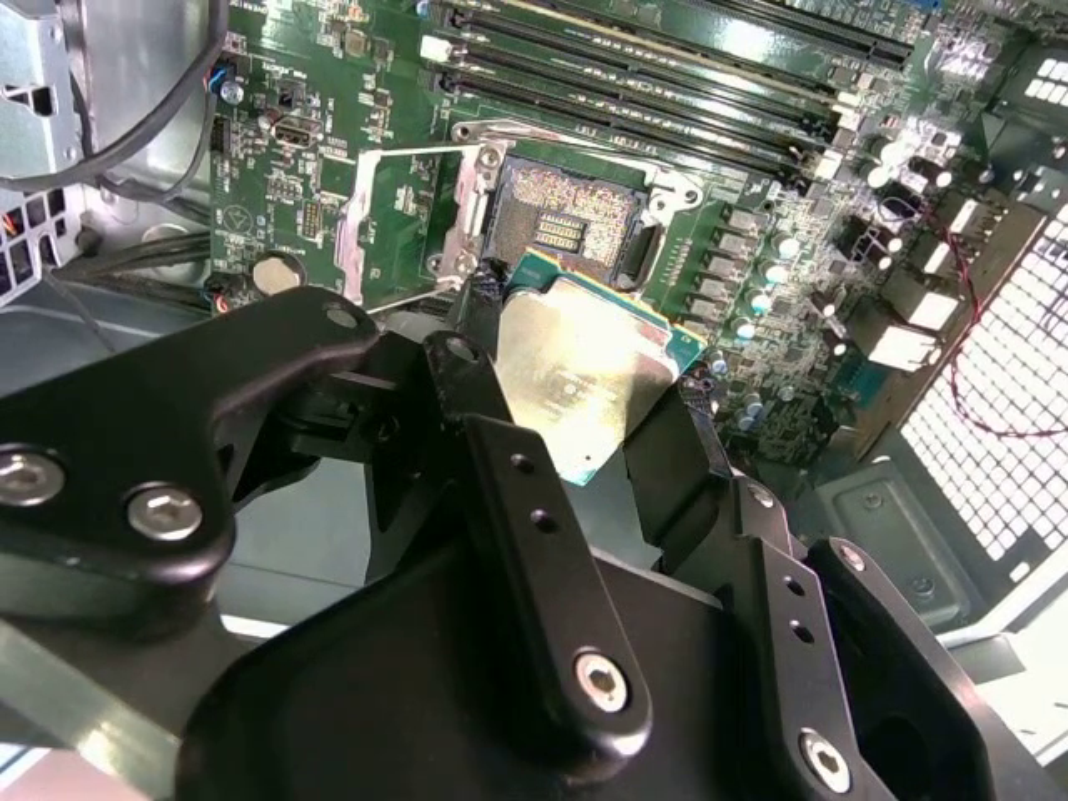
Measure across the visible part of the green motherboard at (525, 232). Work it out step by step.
Real size ≈ 29.7 cm
Edges: (212, 232), (923, 232)
Size in pixels = 923 − 212 = 711 px
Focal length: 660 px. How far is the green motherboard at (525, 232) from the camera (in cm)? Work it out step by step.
Depth = focal length × real size / size in pixels = 660 × 29.7 / 711 = 27.6 cm
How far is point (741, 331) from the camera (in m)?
0.293
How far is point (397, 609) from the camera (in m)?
0.070
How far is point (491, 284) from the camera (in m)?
0.141
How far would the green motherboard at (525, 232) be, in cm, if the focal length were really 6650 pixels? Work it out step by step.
Depth = focal length × real size / size in pixels = 6650 × 29.7 / 711 = 277.8 cm
